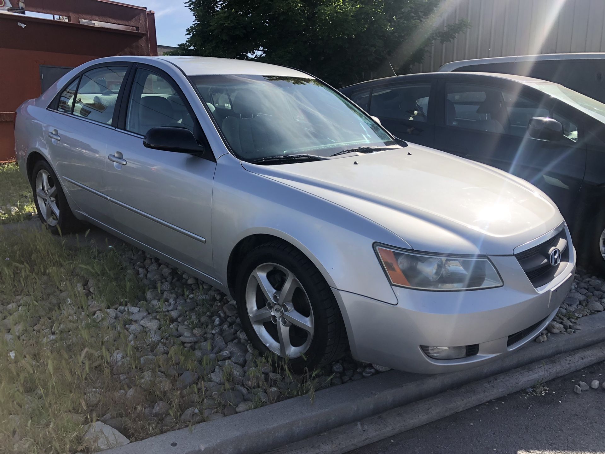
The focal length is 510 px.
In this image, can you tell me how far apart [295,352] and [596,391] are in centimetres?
172

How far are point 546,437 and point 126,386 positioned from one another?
2.12 m

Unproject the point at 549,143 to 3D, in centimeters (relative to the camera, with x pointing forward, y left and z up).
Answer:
(429, -209, 71)

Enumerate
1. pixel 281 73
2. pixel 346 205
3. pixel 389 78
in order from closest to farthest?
pixel 346 205 → pixel 281 73 → pixel 389 78

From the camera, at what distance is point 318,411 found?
2.42 meters

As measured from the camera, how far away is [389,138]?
387cm

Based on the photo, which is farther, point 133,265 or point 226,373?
point 133,265

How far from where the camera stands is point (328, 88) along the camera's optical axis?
4188 mm

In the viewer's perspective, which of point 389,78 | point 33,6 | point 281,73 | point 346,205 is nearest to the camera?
point 346,205

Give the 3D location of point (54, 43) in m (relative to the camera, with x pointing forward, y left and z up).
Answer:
(11.45, 5.60, 4.13)

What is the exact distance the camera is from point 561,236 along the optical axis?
9.70 feet

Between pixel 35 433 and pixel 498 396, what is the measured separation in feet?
7.57

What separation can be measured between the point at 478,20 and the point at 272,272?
10.9m

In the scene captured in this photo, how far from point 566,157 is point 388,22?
24.9 ft

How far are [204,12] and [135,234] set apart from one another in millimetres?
10265

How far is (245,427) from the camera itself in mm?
2305

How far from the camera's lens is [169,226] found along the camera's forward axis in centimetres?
326

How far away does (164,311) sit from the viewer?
3521 millimetres

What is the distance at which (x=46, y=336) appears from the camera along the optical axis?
3082 mm

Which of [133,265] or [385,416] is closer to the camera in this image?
[385,416]

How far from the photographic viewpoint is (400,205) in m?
2.51

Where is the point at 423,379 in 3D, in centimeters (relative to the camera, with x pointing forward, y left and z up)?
(270, -64, -81)
